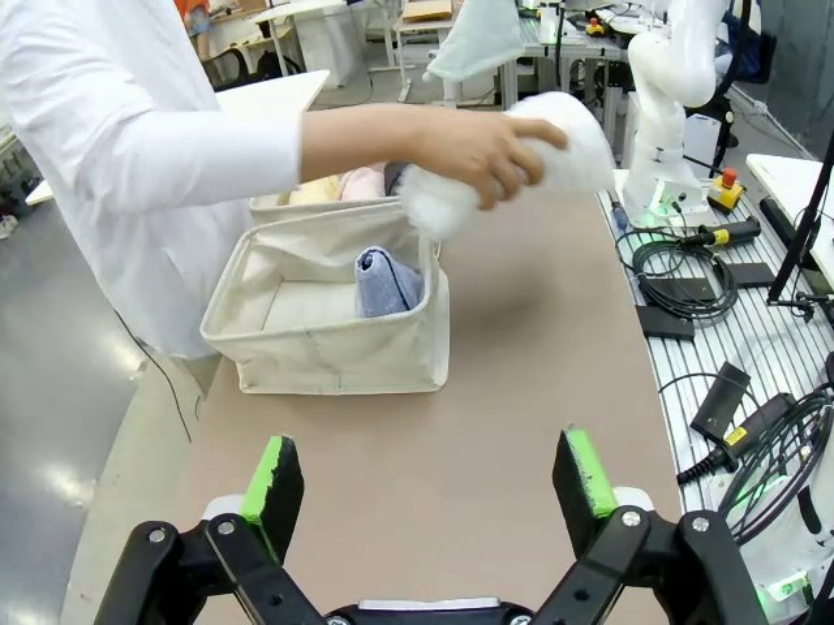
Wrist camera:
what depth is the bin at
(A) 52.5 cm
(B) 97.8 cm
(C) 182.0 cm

A

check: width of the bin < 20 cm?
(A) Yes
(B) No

B

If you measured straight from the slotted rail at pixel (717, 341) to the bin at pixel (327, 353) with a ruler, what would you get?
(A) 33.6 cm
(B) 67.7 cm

B

